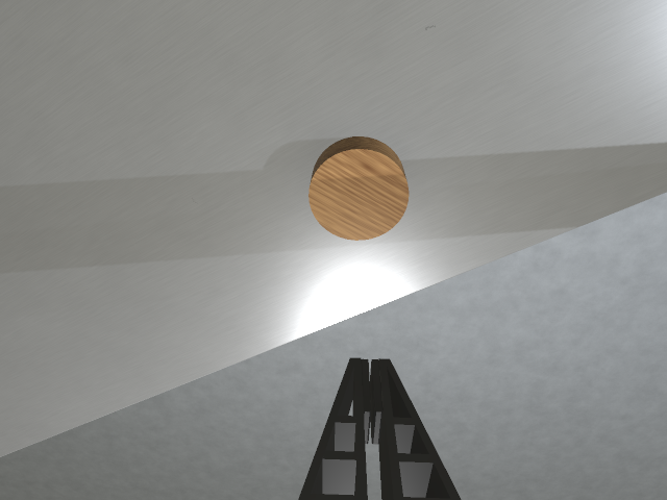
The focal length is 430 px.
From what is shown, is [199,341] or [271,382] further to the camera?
[271,382]

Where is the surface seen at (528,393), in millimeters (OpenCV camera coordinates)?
(753, 552, 1639)

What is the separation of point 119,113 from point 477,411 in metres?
1.777

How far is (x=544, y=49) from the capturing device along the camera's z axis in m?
0.227

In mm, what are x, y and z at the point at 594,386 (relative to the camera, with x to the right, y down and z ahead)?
(987, 518, 1607)

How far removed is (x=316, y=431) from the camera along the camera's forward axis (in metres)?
1.818

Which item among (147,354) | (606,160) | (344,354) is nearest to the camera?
(606,160)

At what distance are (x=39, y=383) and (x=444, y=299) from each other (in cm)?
120.6

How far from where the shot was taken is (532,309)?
1421 mm

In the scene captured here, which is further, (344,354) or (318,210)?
(344,354)

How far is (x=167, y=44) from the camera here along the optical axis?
23.2cm

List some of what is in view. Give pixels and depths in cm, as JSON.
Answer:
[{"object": "cylinder", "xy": [359, 189], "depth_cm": 24.9}]

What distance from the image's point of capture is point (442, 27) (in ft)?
0.732

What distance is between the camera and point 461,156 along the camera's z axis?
260mm

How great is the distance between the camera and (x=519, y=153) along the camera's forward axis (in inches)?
10.13

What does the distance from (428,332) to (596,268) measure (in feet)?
1.850

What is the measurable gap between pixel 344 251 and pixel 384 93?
0.109 metres

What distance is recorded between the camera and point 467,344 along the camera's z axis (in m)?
1.515
